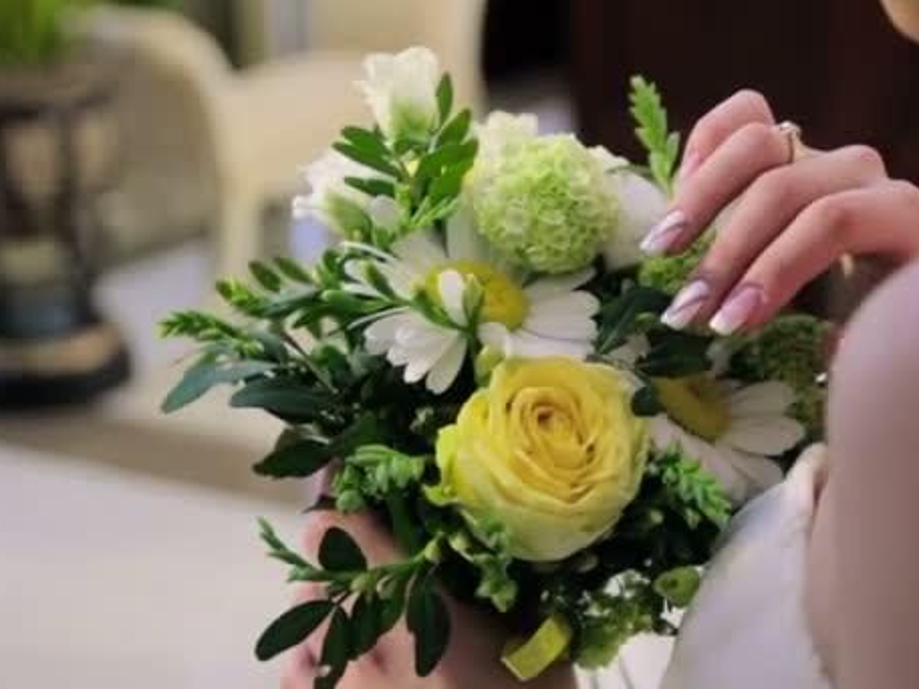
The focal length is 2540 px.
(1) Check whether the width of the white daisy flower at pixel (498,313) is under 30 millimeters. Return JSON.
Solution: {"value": false}
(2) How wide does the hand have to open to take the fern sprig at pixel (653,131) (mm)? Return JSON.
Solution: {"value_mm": 12}
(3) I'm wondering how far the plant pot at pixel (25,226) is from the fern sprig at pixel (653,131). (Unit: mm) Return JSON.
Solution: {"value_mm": 1351}
